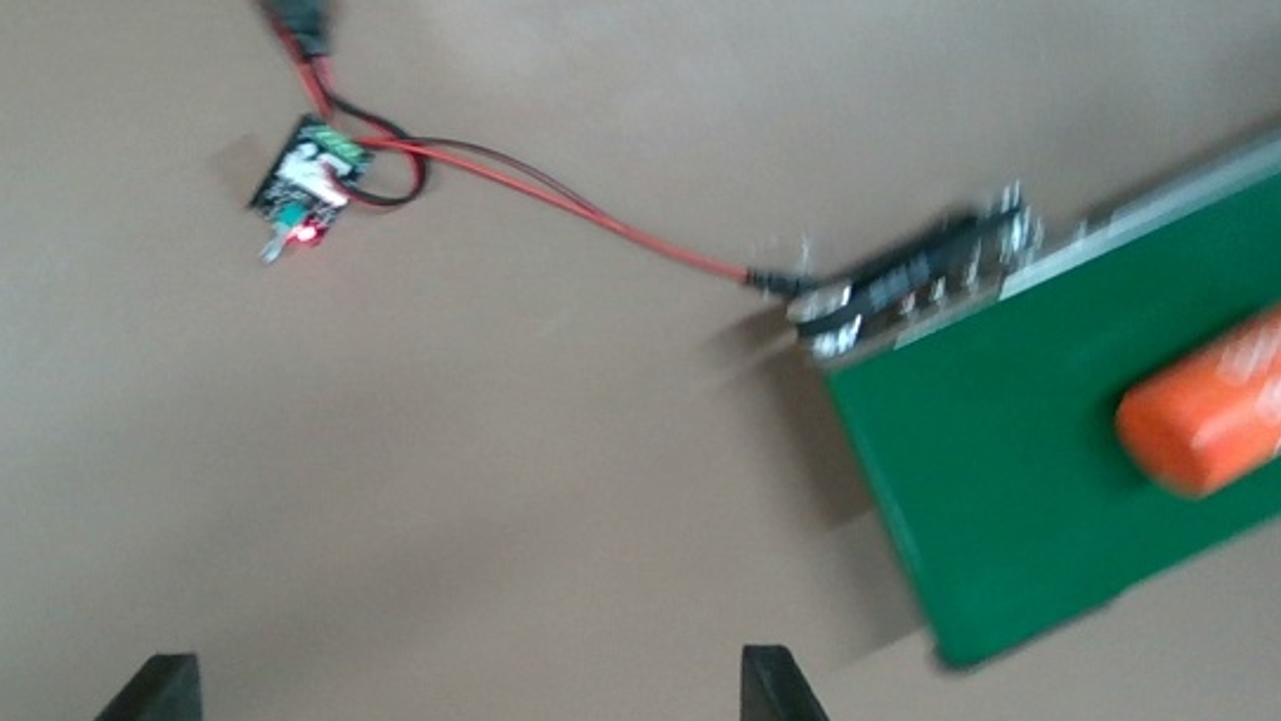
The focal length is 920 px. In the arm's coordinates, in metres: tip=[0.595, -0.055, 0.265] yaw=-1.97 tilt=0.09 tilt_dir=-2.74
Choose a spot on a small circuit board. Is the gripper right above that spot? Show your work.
Small circuit board: pixel (310, 183)
Spot straight below the gripper: (473, 370)
Error right in the picture ~ -0.070 m
Error up in the picture ~ 0.089 m
Picture right, in the arm's axes = (cos(yaw), sin(yaw)) = (cos(-1.97), sin(-1.97)) = (-0.389, -0.921)
Picture up, in the arm's axes = (-sin(yaw), cos(yaw)) = (0.921, -0.389)
Move = error right * picture right + error up * picture up = -0.070 * (-0.389, -0.921) + 0.089 * (0.921, -0.389) = (0.109, 0.030) m
Target = tip + move = (0.595, -0.055) + (0.109, 0.030) = (0.704, -0.025) m
Length of the move = sqrt(0.109**2 + 0.030**2) = 0.113 m
Lined up (within 0.02 m)? 0.113 >= 0.02, so no
